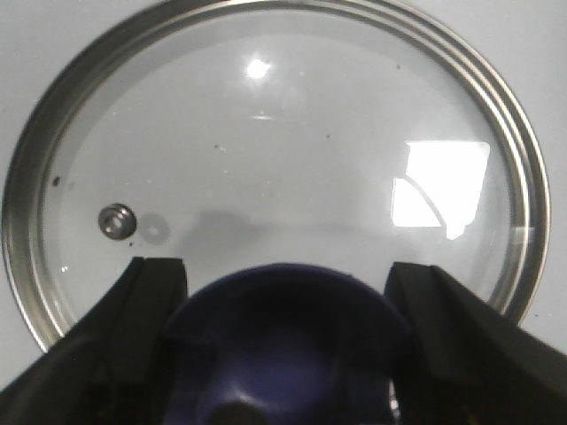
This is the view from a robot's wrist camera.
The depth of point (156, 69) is 13 cm.
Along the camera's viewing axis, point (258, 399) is 10 cm out.
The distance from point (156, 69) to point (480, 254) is 12 cm.
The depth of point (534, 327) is 17 cm.
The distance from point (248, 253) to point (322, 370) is 6 cm.
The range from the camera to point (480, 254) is 16 cm.
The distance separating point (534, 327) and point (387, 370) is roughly 10 cm.
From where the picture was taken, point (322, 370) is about 10 cm away.
